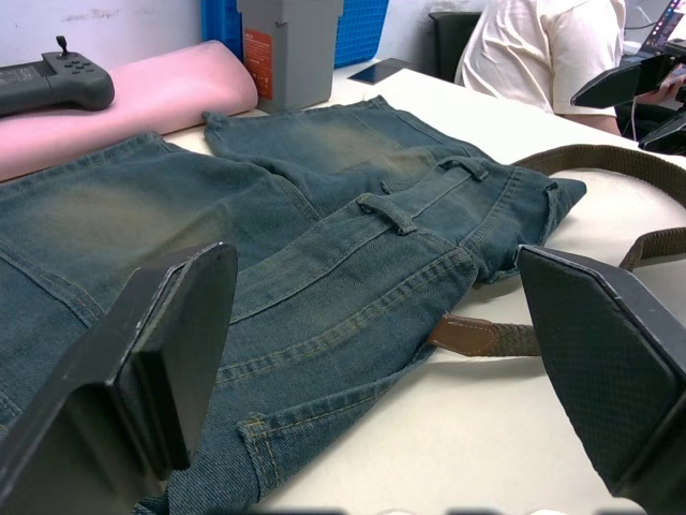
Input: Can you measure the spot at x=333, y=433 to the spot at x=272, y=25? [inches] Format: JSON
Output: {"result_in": 18.5}
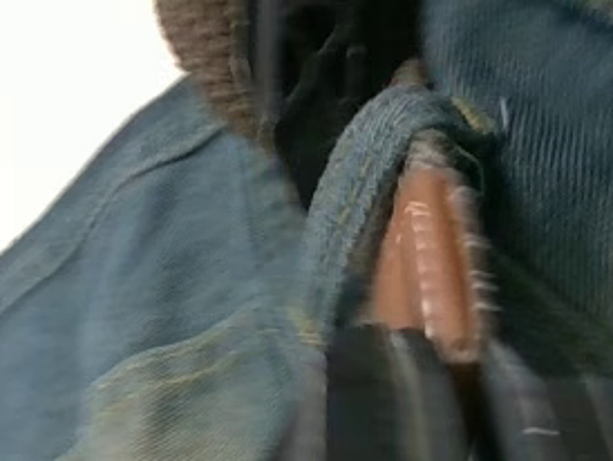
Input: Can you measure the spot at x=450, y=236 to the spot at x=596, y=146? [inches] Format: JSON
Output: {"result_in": 1.3}
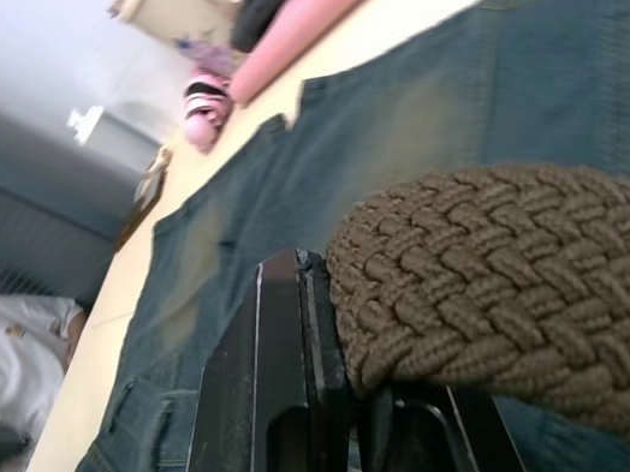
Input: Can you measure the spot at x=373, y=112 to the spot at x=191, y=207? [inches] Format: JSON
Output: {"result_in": 13.6}
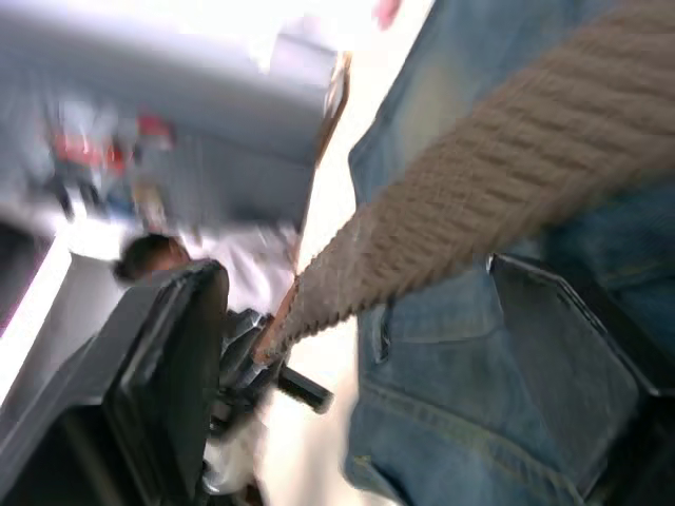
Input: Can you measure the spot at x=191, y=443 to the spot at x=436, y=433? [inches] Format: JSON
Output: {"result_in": 6.6}
